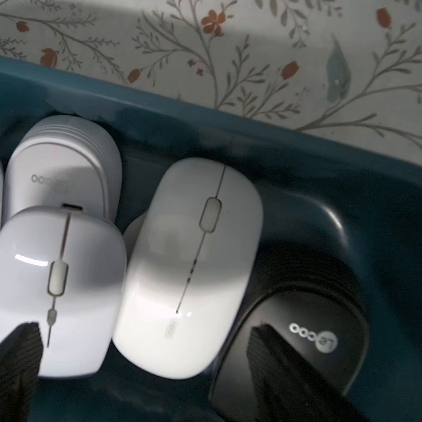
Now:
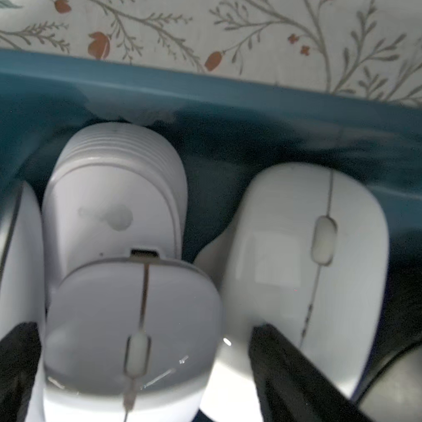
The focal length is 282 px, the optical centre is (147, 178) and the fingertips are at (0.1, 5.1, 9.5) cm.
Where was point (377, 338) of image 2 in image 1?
[248, 290]
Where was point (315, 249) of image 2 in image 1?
[203, 220]
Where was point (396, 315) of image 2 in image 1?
[262, 274]
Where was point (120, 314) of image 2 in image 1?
[45, 247]
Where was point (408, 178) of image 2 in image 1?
[279, 176]
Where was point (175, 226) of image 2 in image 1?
[104, 195]
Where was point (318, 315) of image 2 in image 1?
[200, 268]
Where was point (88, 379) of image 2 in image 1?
[20, 295]
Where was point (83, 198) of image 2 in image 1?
[35, 167]
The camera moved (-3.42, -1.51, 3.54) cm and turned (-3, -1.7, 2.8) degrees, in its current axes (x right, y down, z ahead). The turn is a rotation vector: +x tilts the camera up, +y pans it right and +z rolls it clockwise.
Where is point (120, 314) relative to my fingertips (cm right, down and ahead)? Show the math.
Same point in image 1: (45, 247)
Lens distortion: small
Without the rotation = (45, 247) rotated by (3, 1.7, -2.8) degrees = (59, 236)
Shift in y = 236 - 314 = -78 px
Pixels from centre = 236 - 178 = 58 px
Depth = (focal length × move down - pixels from centre × move ahead) / shift = (282 × (-1.51) - 58 × 3.54) / (-78) = (-425.82 - 205.32) / (-78) = -631.14 / (-78) = 8.1 cm
Right of the camera ≈ -0.8 cm
Down from the camera ≈ 3.6 cm
Offset = (right, down, depth) - fingertips = (-0.8, 3.6, 8.1) - (0.1, 5.1, 9.5) = (-0.9, -1.5, -1.4) cm
Between the fingers? no
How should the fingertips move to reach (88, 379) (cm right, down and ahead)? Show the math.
Same point in image 1: (20, 295)
Lens distortion: small
Without the rotation = (20, 295) rotated by (3, 1.7, -2.8) degrees = (38, 282)
Shift in y = 282 - 379 = -97 px
Pixels from centre = 282 - 178 = 104 px
Depth = (focal length × move down - pixels from centre × move ahead) / shift = (282 × (-1.51) - 104 × 3.54) / (-97) = (-425.82 - 368.16) / (-97) = -793.98 / (-97) = 8.2 cm
Right of the camera ≈ -1.7 cm
Down from the camera ≈ 5.5 cm
Offset = (right, down, depth) - fingertips = (-1.7, 5.5, 8.2) - (0.1, 5.1, 9.5) = (-1.8, 0.4, -1.3) cm
Between the fingers? yes
